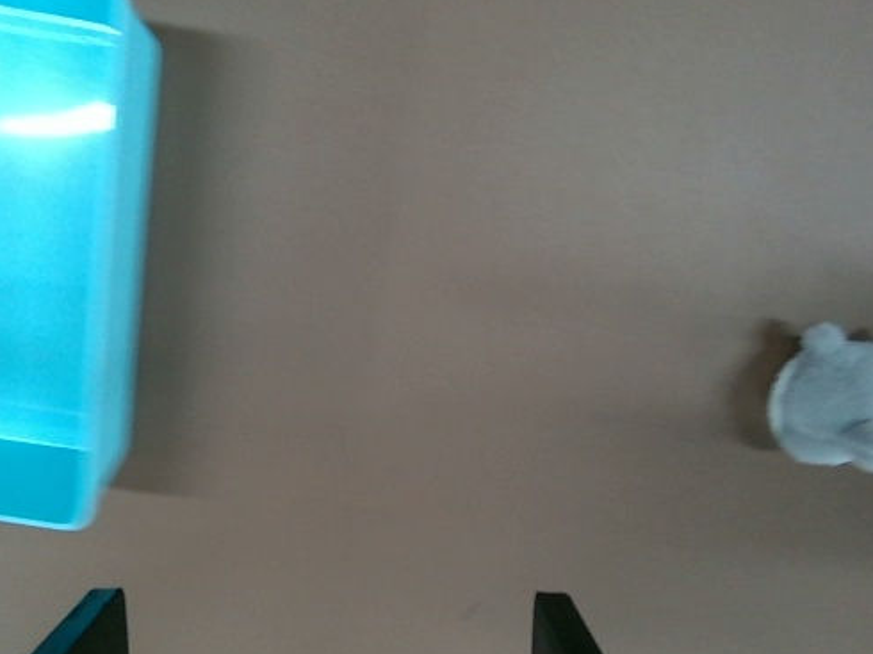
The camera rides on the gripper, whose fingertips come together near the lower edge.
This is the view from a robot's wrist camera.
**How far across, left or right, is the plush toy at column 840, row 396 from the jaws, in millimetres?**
Right: 326 millimetres.

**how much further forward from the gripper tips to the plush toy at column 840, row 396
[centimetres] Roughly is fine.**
Roughly 30 centimetres.

